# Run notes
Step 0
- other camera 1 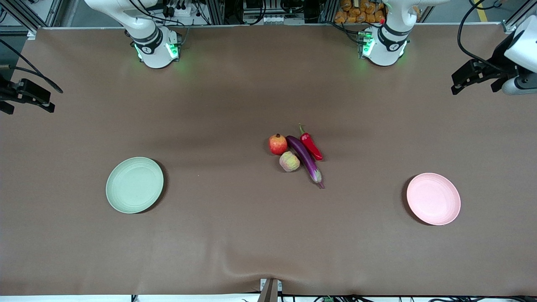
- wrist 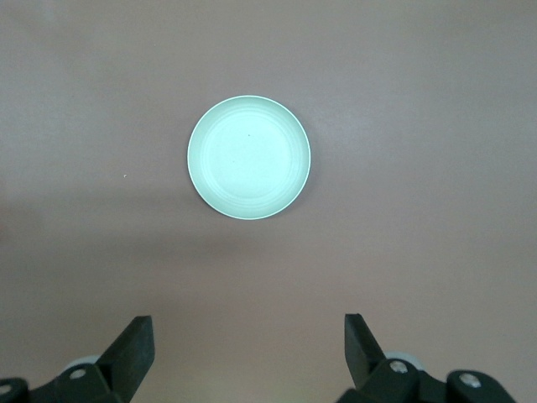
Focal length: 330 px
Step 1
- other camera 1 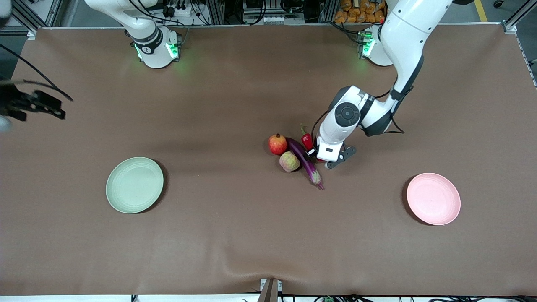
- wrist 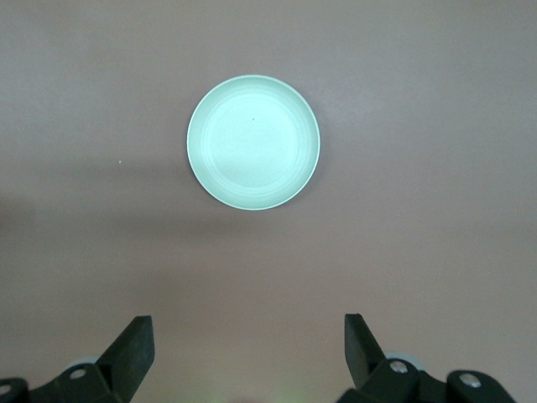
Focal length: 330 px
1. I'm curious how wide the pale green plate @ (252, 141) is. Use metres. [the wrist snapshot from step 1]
about 0.227 meters
